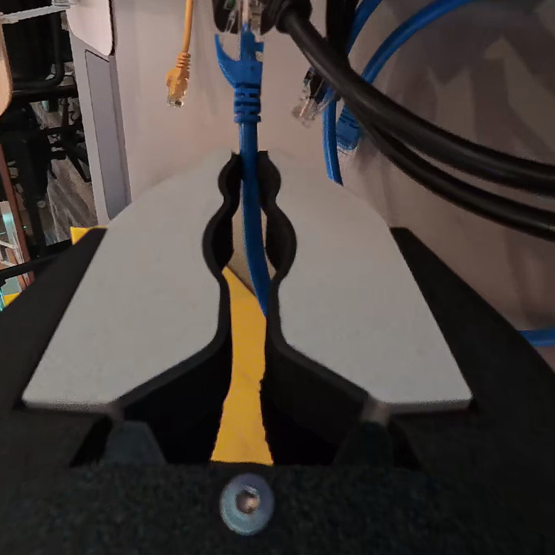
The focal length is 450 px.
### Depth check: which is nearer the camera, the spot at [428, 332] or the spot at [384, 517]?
the spot at [384, 517]

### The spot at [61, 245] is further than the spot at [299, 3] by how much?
273.5 cm

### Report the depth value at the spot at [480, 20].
15.7 cm

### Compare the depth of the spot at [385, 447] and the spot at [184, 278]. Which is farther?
the spot at [184, 278]

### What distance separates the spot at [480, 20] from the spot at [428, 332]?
14.1 cm

